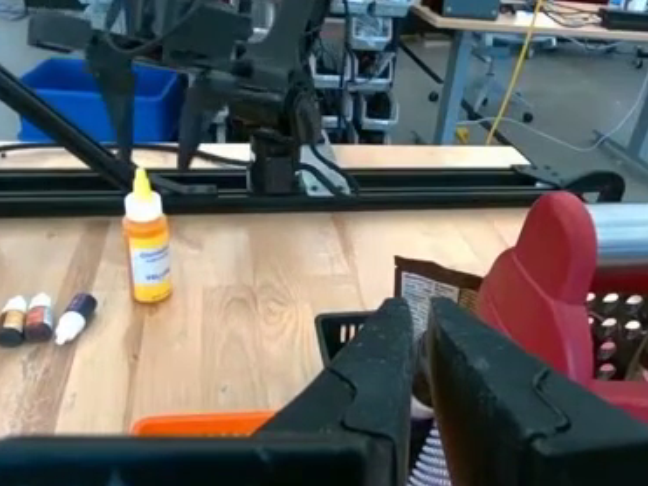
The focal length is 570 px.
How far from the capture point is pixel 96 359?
0.440 meters

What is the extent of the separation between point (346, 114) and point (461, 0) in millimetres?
606

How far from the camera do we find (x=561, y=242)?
7.18 inches

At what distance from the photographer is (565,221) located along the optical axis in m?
0.182

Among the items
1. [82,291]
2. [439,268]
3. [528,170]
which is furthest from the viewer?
[528,170]

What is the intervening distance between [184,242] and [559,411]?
54.1 cm

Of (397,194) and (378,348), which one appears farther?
(397,194)

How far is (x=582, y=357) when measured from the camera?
18.4 centimetres

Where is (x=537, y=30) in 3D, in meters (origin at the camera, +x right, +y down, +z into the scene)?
(0.817, -0.812, 2.085)

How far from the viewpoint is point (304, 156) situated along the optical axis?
0.670 metres

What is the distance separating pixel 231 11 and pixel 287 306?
248 millimetres

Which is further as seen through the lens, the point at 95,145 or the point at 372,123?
the point at 372,123

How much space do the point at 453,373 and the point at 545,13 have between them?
8.643 ft

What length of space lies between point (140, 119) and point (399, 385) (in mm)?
2138

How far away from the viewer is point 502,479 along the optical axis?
2.58 inches

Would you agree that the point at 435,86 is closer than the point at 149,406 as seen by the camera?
No

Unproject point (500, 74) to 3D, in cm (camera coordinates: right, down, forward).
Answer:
(114.6, -109.1, 355.9)

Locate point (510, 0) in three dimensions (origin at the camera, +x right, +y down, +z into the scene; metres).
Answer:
(0.831, -1.074, 2.422)

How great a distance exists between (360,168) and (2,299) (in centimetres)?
40.8

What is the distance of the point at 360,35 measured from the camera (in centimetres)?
204.6

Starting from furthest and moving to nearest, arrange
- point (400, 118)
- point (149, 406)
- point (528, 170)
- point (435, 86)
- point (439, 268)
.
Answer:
point (435, 86) > point (400, 118) > point (528, 170) > point (149, 406) > point (439, 268)

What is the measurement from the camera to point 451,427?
0.284 feet

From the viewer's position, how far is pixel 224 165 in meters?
0.706
